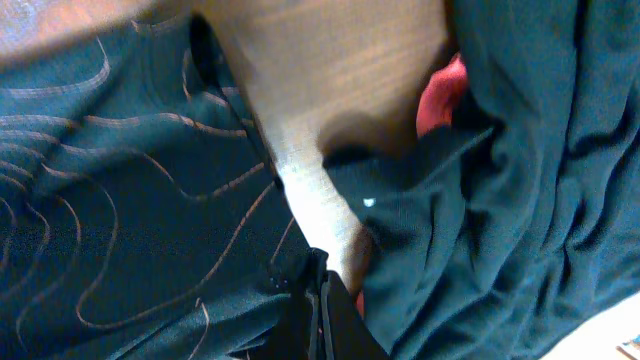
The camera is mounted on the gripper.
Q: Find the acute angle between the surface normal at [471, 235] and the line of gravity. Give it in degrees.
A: 76 deg
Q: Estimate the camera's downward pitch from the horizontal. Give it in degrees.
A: 59 deg
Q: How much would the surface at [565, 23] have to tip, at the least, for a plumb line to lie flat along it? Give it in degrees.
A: 80 deg
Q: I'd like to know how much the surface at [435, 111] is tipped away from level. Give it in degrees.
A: 22 deg
